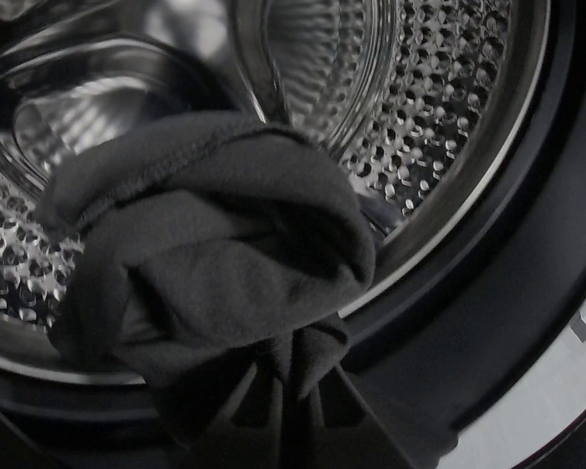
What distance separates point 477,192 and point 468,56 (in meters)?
0.191

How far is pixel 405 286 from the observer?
0.106 metres

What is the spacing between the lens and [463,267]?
0.099 m

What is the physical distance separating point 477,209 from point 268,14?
242 mm

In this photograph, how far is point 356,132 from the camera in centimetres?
29.2

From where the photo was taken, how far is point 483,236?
0.095 metres

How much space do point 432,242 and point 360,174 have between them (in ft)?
0.668

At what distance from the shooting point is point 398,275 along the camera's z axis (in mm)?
108

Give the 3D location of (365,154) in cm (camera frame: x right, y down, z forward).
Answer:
(9.7, -10.6, 28.6)

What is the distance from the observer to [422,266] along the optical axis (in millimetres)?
107

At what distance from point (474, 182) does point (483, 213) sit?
0.018 m

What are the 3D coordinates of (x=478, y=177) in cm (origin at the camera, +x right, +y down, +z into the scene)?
(9.8, -2.9, 9.7)

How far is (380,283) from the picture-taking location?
4.31 inches

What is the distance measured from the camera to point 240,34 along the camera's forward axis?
16.6 cm

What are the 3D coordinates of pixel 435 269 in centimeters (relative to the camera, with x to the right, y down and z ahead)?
(7.1, 1.8, 10.2)

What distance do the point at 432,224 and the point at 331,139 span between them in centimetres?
23.0

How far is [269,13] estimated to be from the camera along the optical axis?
16.3 centimetres
